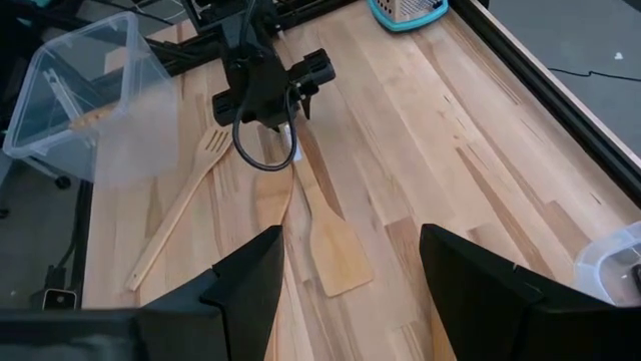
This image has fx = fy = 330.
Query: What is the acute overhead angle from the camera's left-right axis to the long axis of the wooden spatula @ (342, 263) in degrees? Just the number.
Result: 70
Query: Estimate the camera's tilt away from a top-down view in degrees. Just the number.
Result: 32
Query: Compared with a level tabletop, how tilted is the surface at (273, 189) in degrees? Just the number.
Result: 1
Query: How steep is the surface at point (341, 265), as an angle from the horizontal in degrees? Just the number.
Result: 0
